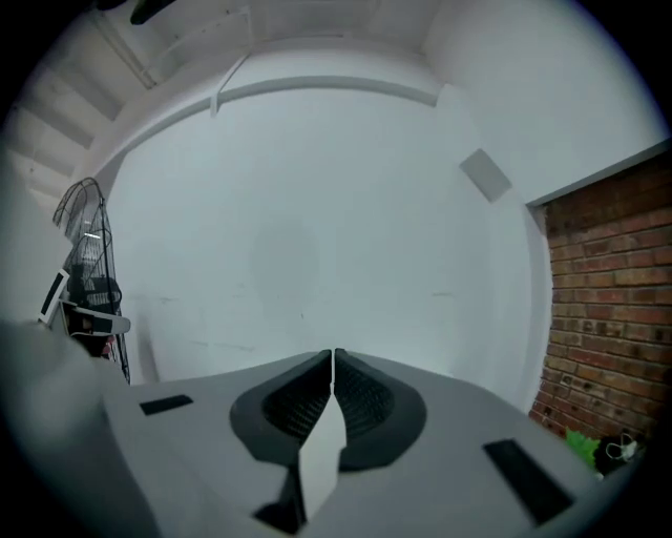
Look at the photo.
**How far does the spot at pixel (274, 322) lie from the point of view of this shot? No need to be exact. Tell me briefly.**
Roughly 44 cm from the viewpoint.

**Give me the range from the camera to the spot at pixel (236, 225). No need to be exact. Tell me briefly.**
Roughly 46 cm.

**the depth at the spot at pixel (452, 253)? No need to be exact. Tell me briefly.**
Roughly 50 cm.

